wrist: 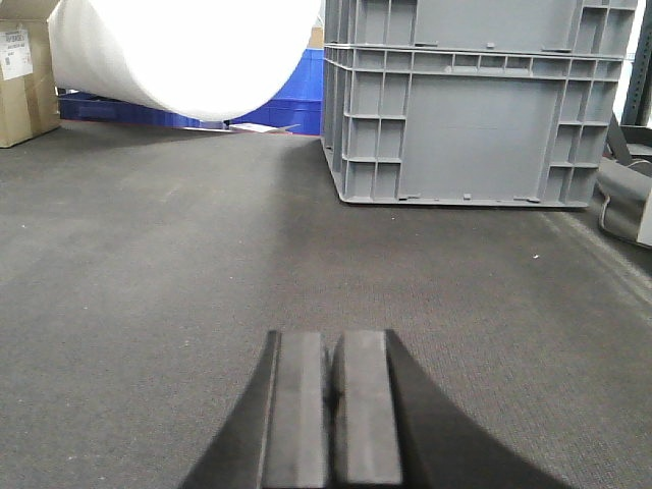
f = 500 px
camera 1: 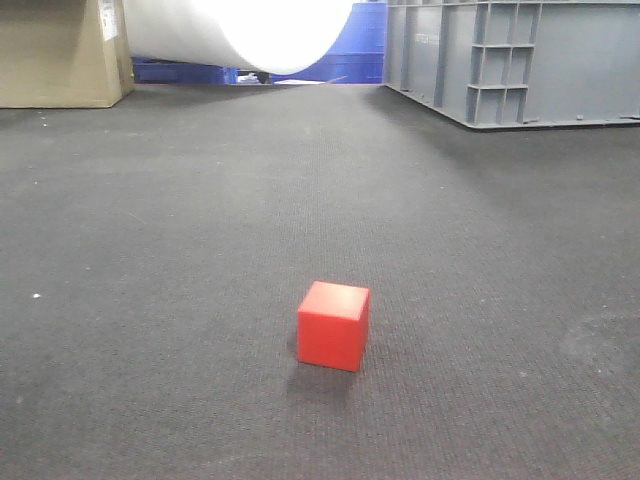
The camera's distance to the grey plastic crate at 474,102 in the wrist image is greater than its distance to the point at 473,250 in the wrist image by 97mm.
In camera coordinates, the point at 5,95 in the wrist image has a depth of 1023mm.
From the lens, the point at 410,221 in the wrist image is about 735mm away.
